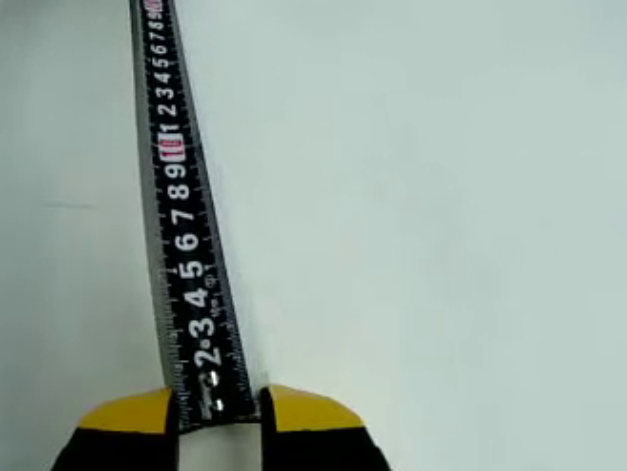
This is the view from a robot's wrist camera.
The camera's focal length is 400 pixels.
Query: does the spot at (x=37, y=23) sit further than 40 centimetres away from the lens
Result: No
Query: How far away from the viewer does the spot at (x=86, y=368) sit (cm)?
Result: 12.3
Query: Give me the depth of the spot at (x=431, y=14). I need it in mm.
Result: 229
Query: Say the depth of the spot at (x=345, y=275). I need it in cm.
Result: 15.5
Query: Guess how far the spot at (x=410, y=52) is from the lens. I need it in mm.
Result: 209
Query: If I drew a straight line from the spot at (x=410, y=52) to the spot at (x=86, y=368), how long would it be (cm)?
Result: 22.2
